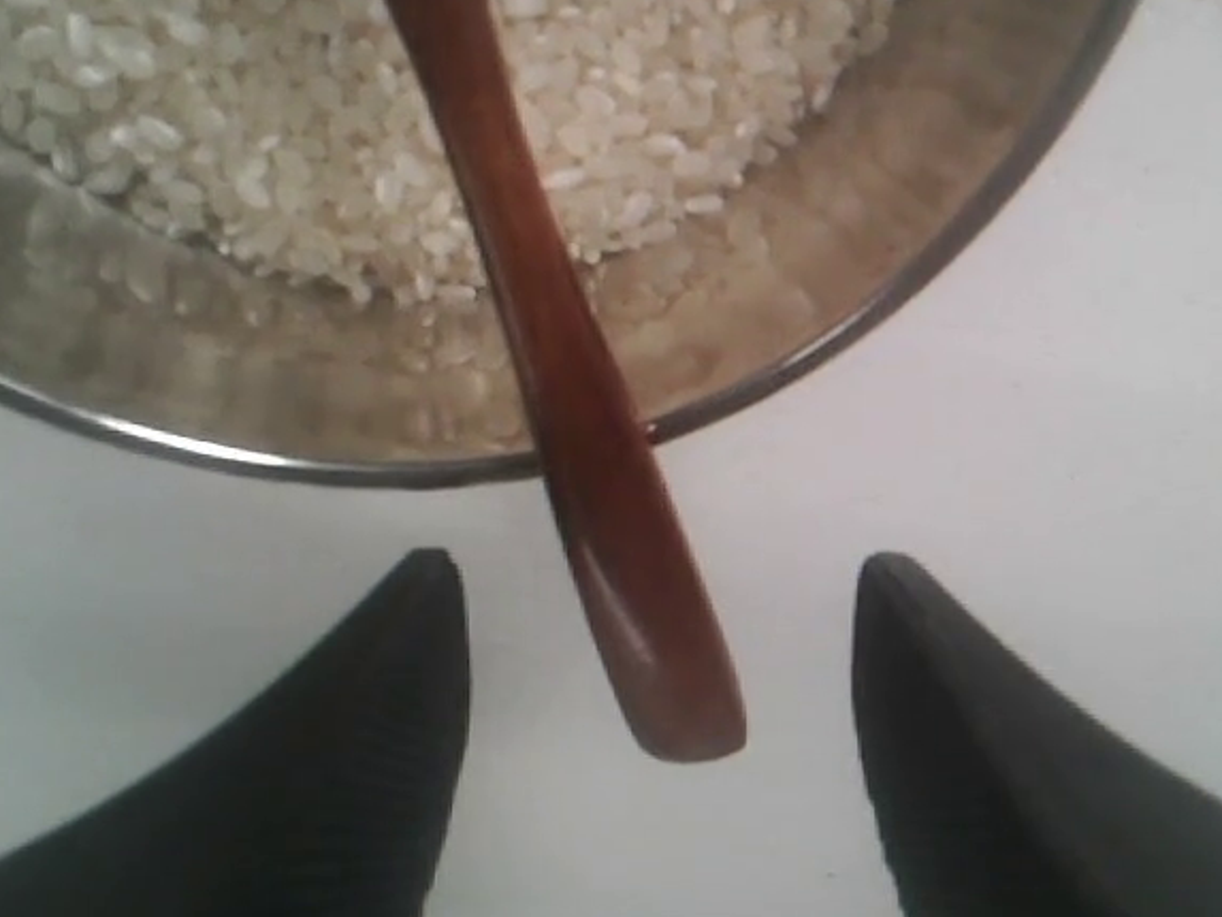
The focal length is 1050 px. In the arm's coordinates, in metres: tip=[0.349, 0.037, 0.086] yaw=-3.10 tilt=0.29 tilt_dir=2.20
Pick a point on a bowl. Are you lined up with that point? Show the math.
Bowl: at (122, 333)
Going straight down, the gripper lands at: (576, 310)
Offset right in the picture ≈ -0.055 m
Offset up in the picture ≈ 0.032 m (measured parallel to the ground, though from here the point appears below the landing spot)
Picture right, in the arm's axes = (cos(yaw), sin(yaw)) = (cos(-3.10), sin(-3.10)) = (-0.999, -0.042)
Picture up, in the arm's axes = (-sin(yaw), cos(yaw)) = (0.042, -0.999)
Move = offset right × picture right + offset up × picture up = -0.055 × (-0.999, -0.042) + 0.032 × (0.042, -0.999) = (0.056, -0.030) m
New position = tip + move = (0.349, 0.037) + (0.056, -0.030) = (0.405, 0.007) m
Length of the move = √(0.056² + (-0.030)²) = 0.064 m
Lined up (within 0.02 m)? 0.064 ≥ 0.02, so no
